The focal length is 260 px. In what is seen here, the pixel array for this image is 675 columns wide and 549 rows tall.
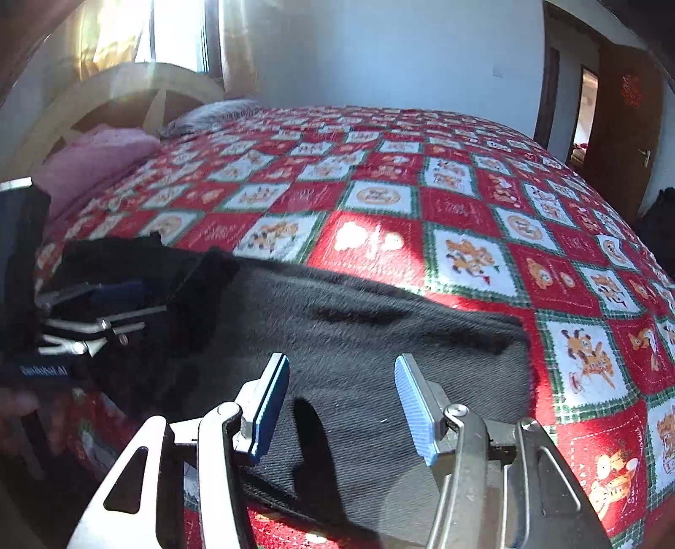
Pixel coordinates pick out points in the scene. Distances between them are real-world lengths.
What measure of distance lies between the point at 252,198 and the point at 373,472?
33.8cm

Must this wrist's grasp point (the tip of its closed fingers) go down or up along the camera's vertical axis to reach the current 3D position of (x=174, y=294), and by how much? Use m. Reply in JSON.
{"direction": "up", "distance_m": 0.034}

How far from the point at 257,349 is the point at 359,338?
0.062 m

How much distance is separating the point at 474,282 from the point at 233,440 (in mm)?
198

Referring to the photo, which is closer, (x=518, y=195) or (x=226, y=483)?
(x=226, y=483)

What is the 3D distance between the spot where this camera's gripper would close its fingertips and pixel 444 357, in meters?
0.058

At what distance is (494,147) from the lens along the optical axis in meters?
0.571

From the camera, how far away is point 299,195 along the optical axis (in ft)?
1.053

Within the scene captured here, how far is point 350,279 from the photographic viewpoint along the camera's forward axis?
0.591ft

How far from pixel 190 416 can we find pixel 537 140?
2.775m

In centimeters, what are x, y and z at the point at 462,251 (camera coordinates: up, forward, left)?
(3.5, 21.9, -11.3)

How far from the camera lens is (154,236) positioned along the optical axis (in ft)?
0.763

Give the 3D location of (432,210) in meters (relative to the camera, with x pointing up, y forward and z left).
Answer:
(0.090, 0.272, -0.105)

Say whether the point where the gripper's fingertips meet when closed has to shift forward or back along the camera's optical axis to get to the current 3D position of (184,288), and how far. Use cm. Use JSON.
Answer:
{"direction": "forward", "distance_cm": 2.1}

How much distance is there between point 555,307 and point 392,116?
97.8 centimetres

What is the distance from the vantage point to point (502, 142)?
0.629 m

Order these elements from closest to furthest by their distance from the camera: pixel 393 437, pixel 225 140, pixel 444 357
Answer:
1. pixel 393 437
2. pixel 444 357
3. pixel 225 140

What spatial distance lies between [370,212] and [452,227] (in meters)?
0.089

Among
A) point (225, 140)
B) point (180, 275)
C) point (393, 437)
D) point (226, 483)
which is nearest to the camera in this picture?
point (226, 483)

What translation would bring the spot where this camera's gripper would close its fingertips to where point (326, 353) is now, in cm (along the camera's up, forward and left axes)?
(0.1, 1.6, 0.9)

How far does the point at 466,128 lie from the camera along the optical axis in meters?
0.752

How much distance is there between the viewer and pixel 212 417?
0.224 feet

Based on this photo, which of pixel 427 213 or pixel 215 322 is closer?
pixel 215 322

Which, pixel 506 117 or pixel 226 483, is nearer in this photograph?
pixel 226 483

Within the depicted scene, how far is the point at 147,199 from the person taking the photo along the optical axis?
36.2cm

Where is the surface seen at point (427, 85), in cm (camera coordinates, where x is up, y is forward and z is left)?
(171.6, 157.5, -73.7)

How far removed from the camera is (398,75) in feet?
5.180
